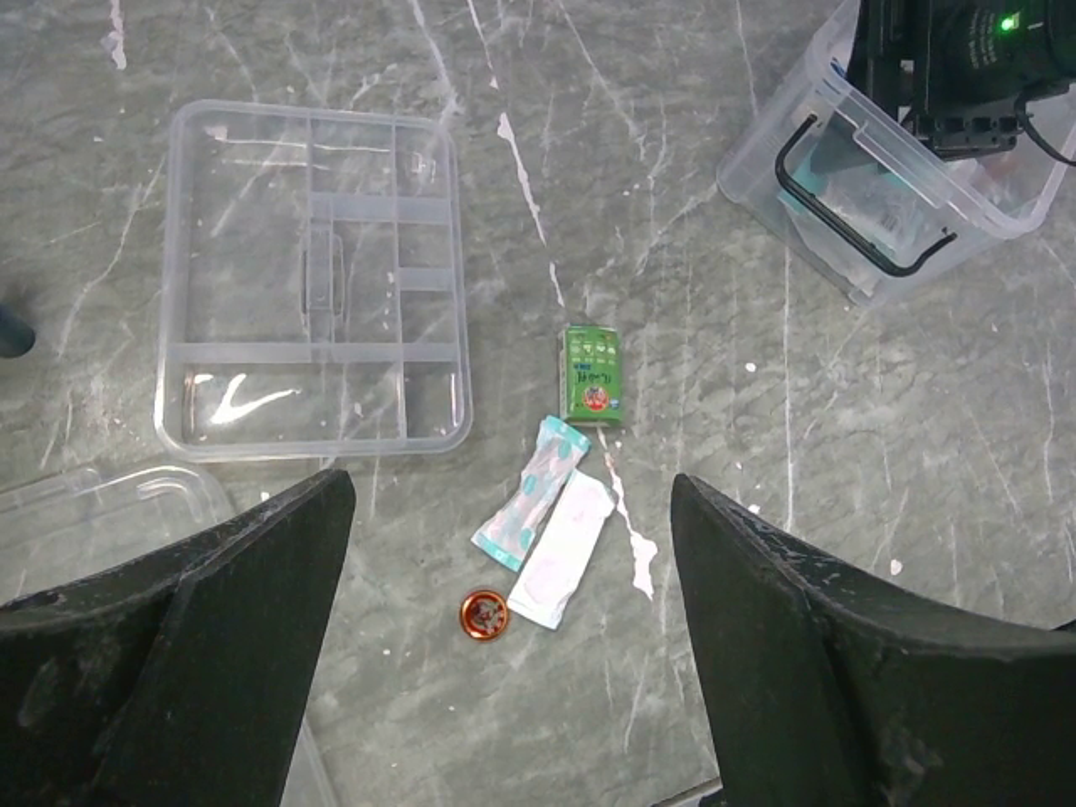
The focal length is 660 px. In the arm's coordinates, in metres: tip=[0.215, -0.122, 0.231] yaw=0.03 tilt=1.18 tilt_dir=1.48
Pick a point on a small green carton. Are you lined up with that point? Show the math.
Small green carton: pixel (592, 402)
Going straight down, the gripper lands at: (434, 557)
Gap right in the image ≈ 0.084 m
Gap up in the image ≈ 0.088 m
Image right, in the arm's axes = (cos(yaw), sin(yaw)) = (cos(0.03), sin(0.03)) = (1.000, 0.030)
Image up, in the arm's axes = (-sin(yaw), cos(yaw)) = (-0.030, 1.000)
Move = gap right · image right + gap up · image up = 0.084 · (1.000, 0.030) + 0.088 · (-0.030, 1.000) = (0.081, 0.091) m
Target = tip + move = (0.215, -0.122) + (0.081, 0.091) = (0.296, -0.031) m
Distance to move = √(0.081² + 0.091²) = 0.122 m
Lined up (within 0.02 m)? 0.122 ≥ 0.02, so no
